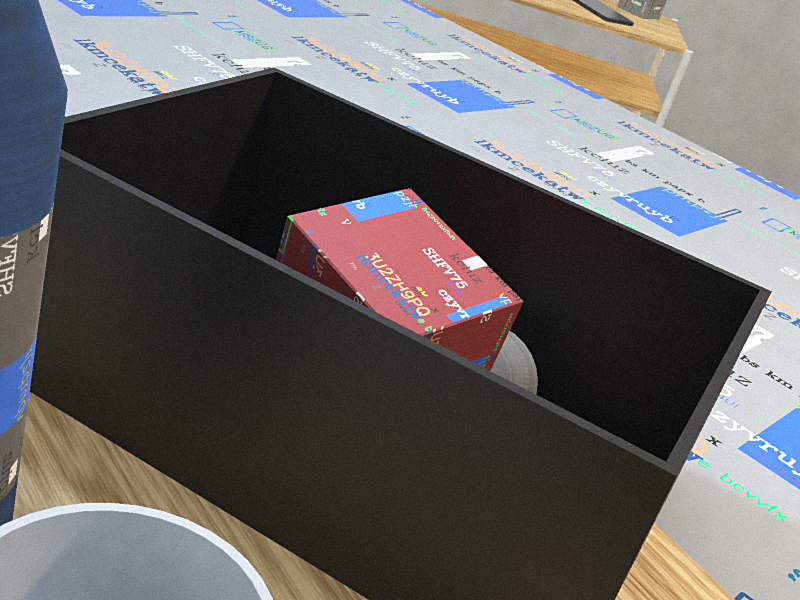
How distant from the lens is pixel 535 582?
0.391 metres

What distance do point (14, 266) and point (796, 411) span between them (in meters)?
0.528

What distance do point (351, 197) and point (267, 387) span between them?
209 millimetres

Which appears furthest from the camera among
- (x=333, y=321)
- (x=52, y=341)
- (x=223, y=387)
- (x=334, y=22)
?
(x=334, y=22)

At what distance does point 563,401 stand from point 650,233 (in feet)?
1.140

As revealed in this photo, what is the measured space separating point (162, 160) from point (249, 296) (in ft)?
0.528

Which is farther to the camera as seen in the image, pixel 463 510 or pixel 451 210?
pixel 451 210

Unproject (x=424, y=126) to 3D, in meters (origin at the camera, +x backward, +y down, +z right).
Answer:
(-0.970, -0.160, 0.023)

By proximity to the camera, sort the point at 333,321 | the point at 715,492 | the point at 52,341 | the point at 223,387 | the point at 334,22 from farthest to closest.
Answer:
the point at 334,22 → the point at 715,492 → the point at 52,341 → the point at 223,387 → the point at 333,321

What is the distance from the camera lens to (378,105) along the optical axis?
3.236ft

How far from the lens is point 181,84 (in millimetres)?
892

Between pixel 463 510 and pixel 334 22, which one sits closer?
pixel 463 510

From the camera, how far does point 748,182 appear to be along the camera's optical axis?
1099mm

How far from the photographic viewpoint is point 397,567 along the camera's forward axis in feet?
1.377

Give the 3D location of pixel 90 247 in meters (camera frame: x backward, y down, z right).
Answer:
(-0.441, -0.022, -0.129)

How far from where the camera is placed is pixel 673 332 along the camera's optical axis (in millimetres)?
543

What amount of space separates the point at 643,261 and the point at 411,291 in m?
0.163

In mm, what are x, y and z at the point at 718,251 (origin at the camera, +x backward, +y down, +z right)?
(-898, -41, 271)

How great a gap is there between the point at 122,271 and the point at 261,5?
2.640 ft

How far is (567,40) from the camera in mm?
3669

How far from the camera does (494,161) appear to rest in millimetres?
940

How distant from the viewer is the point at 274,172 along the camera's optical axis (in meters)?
0.625
